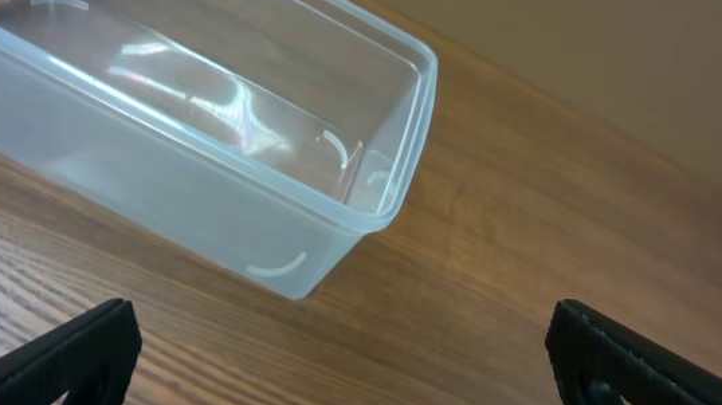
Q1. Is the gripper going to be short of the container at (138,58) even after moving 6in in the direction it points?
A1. yep

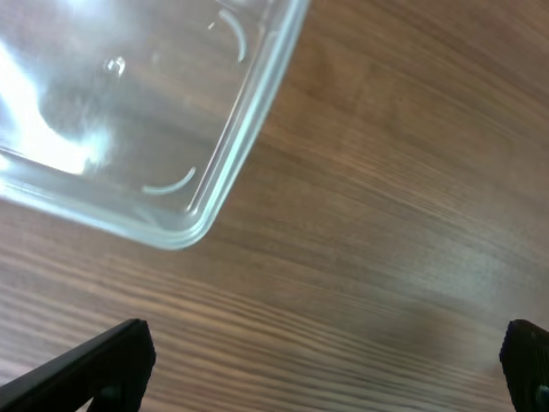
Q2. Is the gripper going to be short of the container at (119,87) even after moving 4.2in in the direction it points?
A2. yep

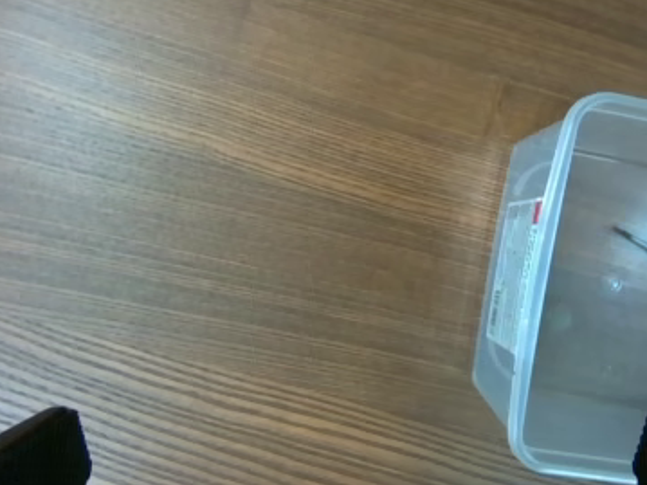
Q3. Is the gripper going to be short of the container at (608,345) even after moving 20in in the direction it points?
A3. nope

